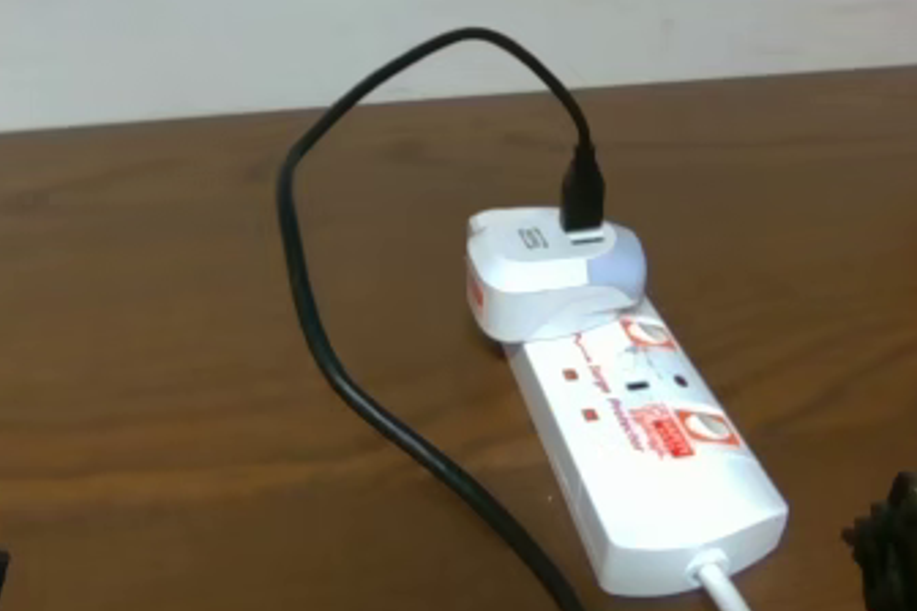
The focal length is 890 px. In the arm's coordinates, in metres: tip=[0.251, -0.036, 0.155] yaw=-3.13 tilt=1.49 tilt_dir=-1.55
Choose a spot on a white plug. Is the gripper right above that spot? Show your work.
White plug: pixel (552, 268)
Where the gripper would land: below the picture
Offset right in the picture ≈ 0.050 m
Offset up in the picture ≈ 0.227 m
Picture right, in the arm's axes = (cos(yaw), sin(yaw)) = (cos(-3.13), sin(-3.13)) = (-1.000, -0.012)
Picture up, in the arm's axes = (-sin(yaw), cos(yaw)) = (0.012, -1.000)
Move = offset right × picture right + offset up × picture up = 0.050 × (-1.000, -0.012) + 0.227 × (0.012, -1.000) = (-0.047, -0.228) m
New position = tip + move = (0.251, -0.036) + (-0.047, -0.228) = (0.204, -0.264) m
Length of the move = √((-0.047)² + (-0.228)²) = 0.233 m
Lined up (within 0.02 m)? 0.233 ≥ 0.02, so no
